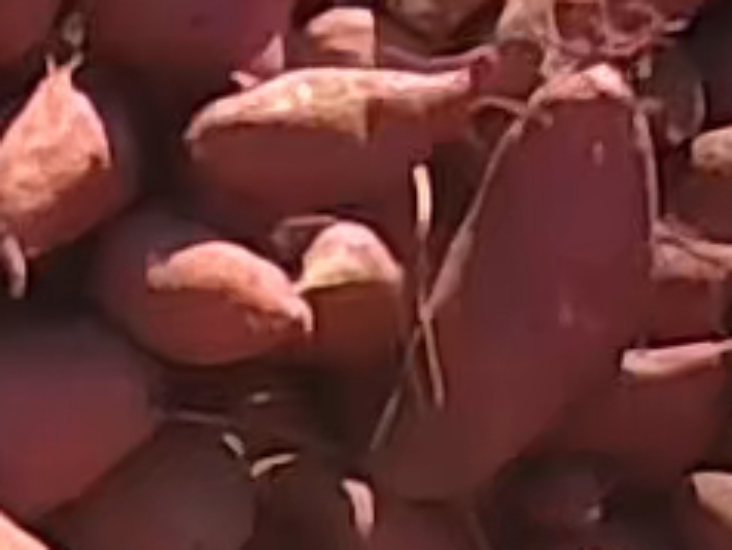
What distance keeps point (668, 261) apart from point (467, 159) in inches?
3.96

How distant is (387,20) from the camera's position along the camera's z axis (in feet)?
2.781

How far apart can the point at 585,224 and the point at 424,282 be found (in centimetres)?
7.6

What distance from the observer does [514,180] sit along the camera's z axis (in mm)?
767

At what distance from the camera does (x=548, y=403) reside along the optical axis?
0.788 meters

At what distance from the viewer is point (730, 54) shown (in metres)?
0.916

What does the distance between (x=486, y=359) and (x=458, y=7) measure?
0.161 m

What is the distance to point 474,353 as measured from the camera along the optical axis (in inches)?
30.75

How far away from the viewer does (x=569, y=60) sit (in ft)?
2.532

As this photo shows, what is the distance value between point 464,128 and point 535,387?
11.1 cm

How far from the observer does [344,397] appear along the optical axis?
872 millimetres

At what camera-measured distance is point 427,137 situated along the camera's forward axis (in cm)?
77.7

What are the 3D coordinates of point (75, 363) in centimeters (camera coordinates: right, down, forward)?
(-11.5, 3.5, 75.1)

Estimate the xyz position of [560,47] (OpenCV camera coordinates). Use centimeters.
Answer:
(7.8, -9.1, 77.9)

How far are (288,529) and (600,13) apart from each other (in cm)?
25.3

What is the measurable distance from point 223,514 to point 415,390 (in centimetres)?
9.7

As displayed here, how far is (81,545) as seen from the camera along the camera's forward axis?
74.6cm

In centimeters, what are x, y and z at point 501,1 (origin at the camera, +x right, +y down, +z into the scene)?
(5.9, -11.8, 84.3)
